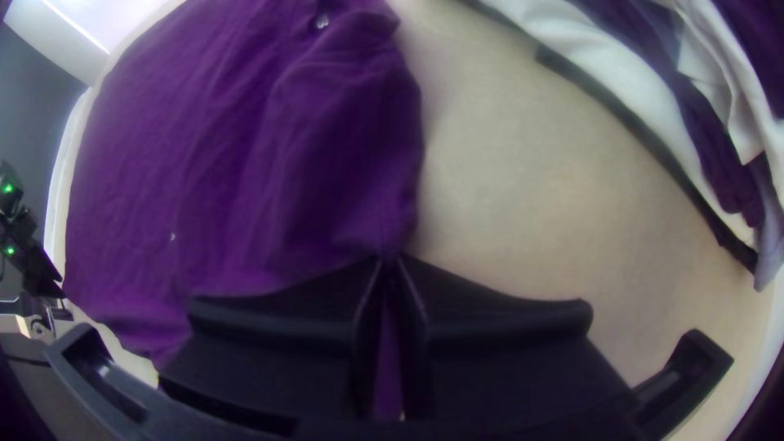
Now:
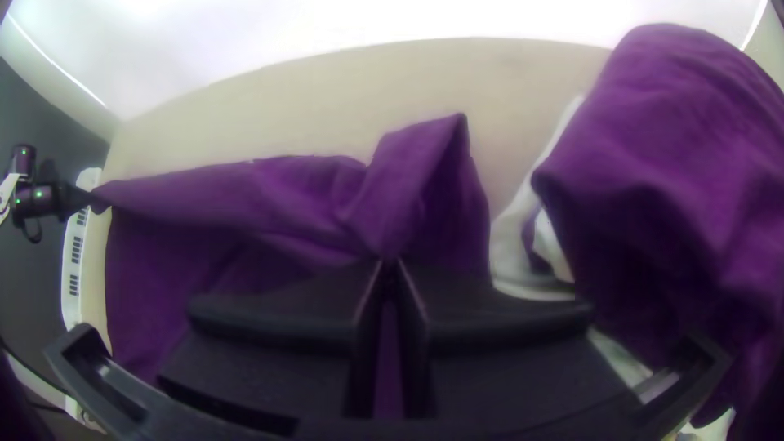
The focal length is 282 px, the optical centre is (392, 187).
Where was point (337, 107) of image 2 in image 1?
out of view
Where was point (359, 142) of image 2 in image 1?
out of view
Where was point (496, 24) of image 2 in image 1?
out of view
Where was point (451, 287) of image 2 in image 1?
on the gripper
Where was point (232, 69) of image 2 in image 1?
out of view
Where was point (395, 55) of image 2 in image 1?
out of view
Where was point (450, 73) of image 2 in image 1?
out of view
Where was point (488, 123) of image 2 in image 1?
out of view
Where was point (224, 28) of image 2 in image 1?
out of view
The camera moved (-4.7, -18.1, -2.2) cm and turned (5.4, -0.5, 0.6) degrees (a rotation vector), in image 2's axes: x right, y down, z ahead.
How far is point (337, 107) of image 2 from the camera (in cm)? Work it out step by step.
Same point in image 1: out of view, so can't triangulate
Estimated depth ≈ 28.0 cm
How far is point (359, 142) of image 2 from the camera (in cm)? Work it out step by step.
Same point in image 1: out of view, so can't triangulate
Estimated depth ≈ 25.8 cm
